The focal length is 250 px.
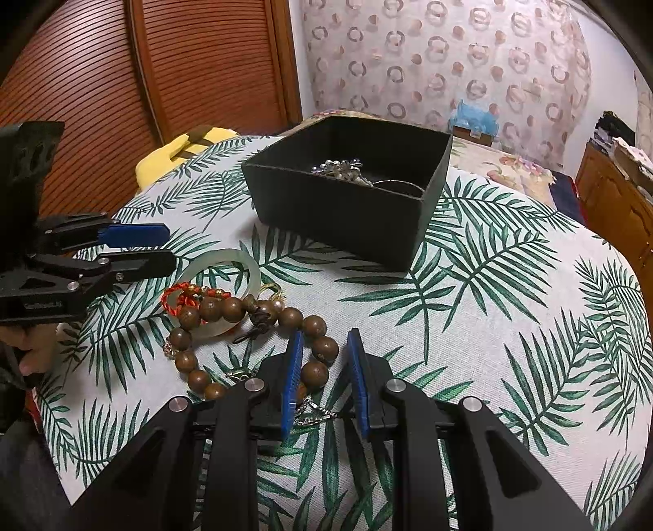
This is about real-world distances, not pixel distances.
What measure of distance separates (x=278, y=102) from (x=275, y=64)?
0.226 m

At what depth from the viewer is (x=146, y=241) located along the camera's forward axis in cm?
14.7

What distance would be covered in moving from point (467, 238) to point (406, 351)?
10.7cm

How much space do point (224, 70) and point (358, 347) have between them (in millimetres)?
1167

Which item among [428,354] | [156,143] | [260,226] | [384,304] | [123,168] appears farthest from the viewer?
[156,143]

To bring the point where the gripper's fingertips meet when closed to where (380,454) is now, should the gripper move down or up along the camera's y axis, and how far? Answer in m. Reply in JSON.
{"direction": "down", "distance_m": 0.044}

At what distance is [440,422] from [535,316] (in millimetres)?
119

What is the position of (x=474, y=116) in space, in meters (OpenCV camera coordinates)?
(1.083, -1.155, 1.318)

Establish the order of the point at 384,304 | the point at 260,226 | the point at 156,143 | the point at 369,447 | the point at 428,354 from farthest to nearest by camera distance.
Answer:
the point at 156,143 > the point at 260,226 > the point at 384,304 > the point at 428,354 > the point at 369,447

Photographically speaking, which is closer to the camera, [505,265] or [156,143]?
[505,265]

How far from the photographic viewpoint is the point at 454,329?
0.127m

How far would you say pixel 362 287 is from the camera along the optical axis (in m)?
0.153

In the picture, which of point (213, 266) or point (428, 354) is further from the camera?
point (213, 266)

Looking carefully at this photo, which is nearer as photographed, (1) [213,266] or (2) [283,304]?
(2) [283,304]

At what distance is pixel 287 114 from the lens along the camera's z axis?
1181 millimetres

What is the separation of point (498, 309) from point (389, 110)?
2.096m

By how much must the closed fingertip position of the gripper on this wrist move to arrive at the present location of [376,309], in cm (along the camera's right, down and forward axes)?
(2.8, -1.7, 1.2)

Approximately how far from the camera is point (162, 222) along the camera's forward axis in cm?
23.4

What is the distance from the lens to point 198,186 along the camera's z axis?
27.5 centimetres

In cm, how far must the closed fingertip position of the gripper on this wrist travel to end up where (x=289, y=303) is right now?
3.7

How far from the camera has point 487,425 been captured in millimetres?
53

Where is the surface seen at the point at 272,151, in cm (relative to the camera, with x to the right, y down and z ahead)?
(-4.2, -9.8, 18.0)

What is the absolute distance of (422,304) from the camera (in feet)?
0.459

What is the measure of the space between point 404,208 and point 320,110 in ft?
7.708

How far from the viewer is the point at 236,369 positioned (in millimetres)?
126

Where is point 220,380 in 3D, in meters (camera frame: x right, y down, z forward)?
(-0.057, 0.058, 0.121)

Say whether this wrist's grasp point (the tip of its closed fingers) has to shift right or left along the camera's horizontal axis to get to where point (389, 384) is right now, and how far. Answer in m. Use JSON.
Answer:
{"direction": "right", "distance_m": 0.021}
